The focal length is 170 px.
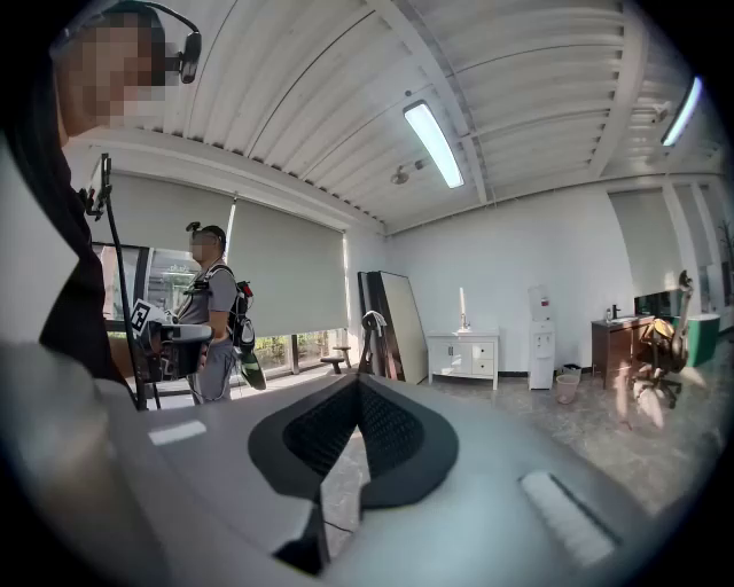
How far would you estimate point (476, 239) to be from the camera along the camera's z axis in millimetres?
2556

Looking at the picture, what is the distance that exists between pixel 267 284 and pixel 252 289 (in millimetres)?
192

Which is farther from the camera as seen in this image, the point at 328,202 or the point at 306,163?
the point at 328,202

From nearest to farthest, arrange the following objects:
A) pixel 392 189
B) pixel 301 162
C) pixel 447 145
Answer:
pixel 447 145
pixel 301 162
pixel 392 189

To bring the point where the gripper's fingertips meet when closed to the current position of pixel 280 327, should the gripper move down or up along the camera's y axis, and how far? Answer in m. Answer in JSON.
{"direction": "down", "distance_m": 0.419}

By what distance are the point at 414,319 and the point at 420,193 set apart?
214.2 cm

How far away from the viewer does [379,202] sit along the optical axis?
2761mm

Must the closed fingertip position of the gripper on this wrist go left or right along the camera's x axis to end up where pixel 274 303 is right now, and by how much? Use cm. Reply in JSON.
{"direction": "left", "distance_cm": 107.5}

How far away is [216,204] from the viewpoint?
1.54m

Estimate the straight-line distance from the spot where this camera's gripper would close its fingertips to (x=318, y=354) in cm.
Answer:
268.8

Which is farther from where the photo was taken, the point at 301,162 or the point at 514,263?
the point at 514,263

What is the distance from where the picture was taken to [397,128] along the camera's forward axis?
4.541 feet

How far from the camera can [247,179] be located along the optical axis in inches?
64.58

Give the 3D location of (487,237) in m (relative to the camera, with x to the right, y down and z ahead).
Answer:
(2.052, -0.845, 2.430)

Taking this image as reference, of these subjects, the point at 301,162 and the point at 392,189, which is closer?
the point at 301,162

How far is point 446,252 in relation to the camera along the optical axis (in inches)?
114.01

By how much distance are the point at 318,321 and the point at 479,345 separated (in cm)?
230.2

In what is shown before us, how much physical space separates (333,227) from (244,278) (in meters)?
1.65

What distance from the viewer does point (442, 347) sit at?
2398 millimetres

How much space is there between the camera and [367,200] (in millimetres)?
2678

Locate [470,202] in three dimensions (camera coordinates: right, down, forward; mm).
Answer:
(1793, -1448, 2440)

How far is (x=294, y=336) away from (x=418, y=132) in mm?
2582

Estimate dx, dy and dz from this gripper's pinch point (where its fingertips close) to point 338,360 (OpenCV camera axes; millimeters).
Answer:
(-236, 669, 1570)

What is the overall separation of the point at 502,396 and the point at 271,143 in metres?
4.02

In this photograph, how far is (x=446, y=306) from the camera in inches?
112.17

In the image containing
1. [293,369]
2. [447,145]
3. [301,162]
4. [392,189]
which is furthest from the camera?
[392,189]

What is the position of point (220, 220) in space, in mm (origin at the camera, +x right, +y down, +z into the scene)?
(-1626, -787, 1586)
